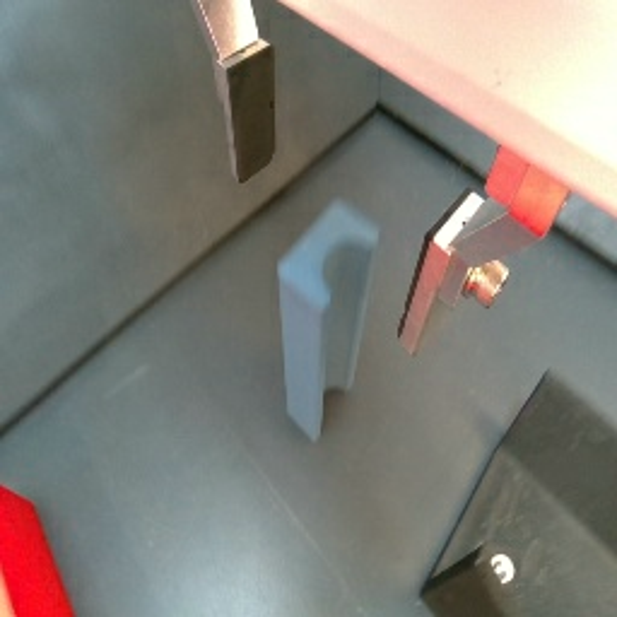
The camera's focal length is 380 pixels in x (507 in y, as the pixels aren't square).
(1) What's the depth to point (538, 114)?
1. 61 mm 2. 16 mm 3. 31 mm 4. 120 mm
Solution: 1
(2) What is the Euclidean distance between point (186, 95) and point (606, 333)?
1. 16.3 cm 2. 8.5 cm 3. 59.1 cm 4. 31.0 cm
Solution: 4
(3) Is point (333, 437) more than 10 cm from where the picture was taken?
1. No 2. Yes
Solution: 2
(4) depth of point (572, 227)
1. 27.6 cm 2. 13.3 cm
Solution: 1
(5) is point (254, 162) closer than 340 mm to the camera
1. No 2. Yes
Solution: 2
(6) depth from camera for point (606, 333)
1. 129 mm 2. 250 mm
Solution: 2
